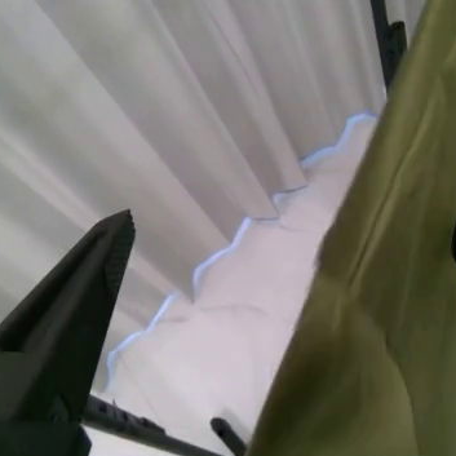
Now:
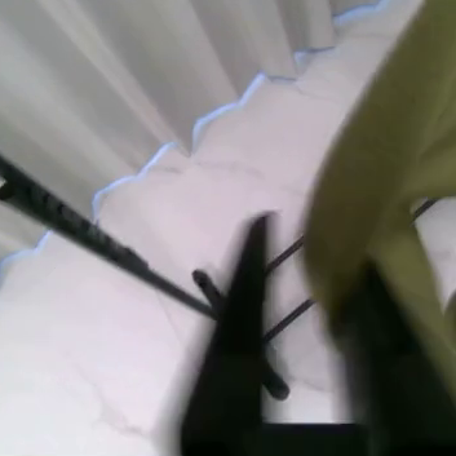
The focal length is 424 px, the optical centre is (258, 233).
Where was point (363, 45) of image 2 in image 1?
[332, 179]
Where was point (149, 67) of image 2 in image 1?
[146, 234]
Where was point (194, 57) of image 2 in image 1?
[185, 218]
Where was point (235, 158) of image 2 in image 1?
[235, 298]
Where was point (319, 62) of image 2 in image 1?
[296, 200]
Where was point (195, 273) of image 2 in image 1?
[213, 421]
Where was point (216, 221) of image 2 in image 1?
[226, 364]
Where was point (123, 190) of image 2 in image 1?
[135, 345]
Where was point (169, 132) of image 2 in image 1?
[171, 285]
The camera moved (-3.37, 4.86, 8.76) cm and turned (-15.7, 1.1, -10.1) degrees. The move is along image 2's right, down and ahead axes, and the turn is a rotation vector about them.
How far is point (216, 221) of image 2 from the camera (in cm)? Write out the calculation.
In image 1: (226, 364)
Lens distortion: small
Without the rotation = (226, 364) rotated by (15.7, -1.1, 10.1) degrees = (208, 237)
Disparity in y = 237 - 221 = 16 px
Pixels from centre = 237 - 233 = 4 px
Depth = (focal length * move down - pixels from centre * move ahead) / disparity = (424 * 4.86 - 4 * 8.76) / 16 = (2060.64 - 35.04) / 16 = 2025.6 / 16 = 126.6 cm
